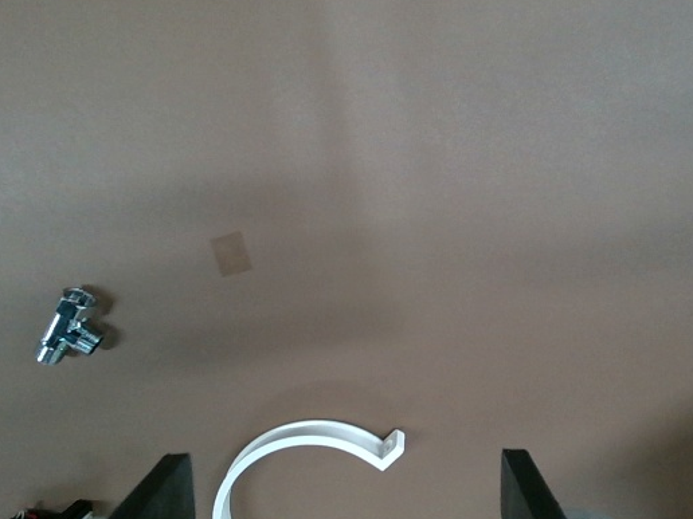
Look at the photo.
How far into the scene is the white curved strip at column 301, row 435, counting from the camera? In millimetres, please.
405 mm

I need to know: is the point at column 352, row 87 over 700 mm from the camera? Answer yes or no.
No

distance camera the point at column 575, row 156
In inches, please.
14.3 in

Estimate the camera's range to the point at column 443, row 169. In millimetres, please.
370 mm

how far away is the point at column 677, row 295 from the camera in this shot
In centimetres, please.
38.1 cm

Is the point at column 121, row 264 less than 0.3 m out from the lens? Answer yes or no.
No

